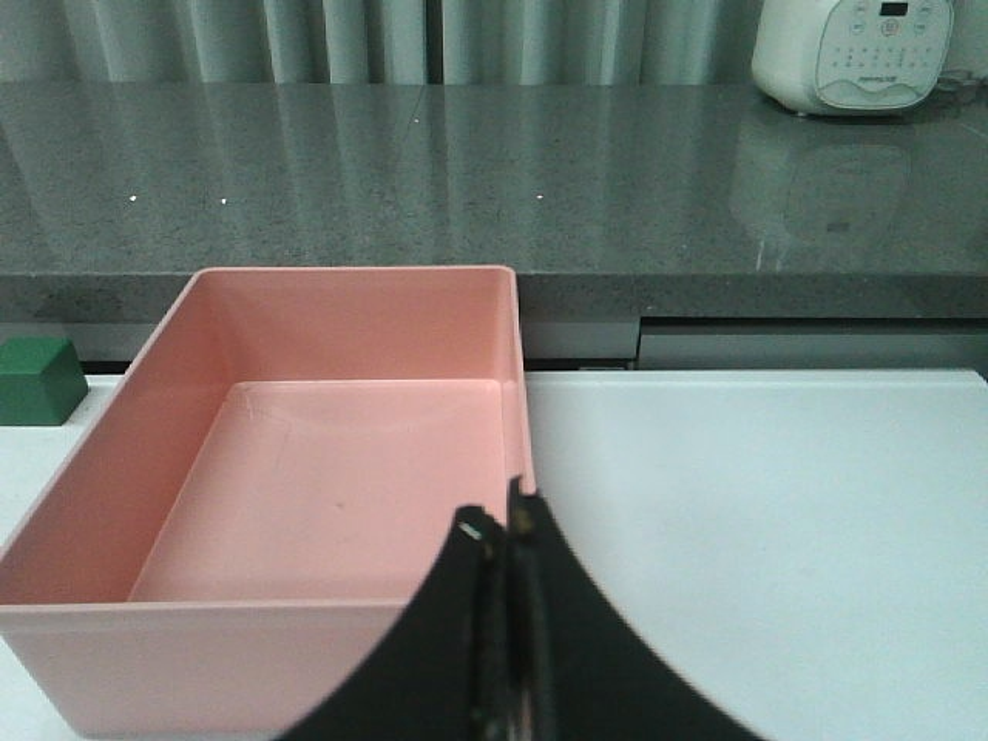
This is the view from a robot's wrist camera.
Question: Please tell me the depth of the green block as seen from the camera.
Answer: roughly 55.5 cm

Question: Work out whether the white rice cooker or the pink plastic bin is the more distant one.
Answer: the white rice cooker

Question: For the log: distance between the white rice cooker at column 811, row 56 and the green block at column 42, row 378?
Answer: roughly 85.2 cm

